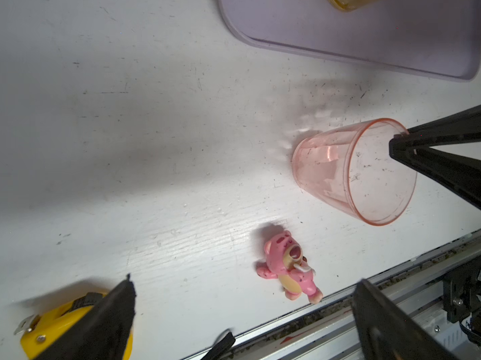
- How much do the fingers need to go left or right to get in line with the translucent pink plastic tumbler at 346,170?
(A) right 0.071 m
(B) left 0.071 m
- (A)
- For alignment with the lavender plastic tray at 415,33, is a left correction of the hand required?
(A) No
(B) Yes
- (A)
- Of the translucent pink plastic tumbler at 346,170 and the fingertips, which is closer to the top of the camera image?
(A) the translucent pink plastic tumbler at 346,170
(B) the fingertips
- (A)
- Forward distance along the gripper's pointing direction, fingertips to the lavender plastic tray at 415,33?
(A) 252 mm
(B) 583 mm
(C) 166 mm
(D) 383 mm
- (A)
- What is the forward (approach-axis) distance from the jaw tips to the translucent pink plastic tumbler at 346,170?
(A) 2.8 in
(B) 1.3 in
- (A)
